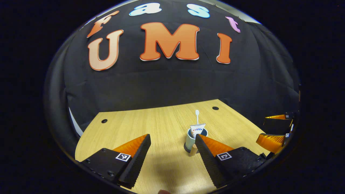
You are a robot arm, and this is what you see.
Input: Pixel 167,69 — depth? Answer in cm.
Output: 44.7 cm
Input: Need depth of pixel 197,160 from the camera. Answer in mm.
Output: 256 mm
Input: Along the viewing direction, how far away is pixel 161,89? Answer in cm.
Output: 50.7 cm
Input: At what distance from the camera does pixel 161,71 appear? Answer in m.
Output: 0.446 m
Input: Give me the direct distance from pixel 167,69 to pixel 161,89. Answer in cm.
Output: 14.1 cm
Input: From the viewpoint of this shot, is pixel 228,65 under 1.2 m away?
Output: yes
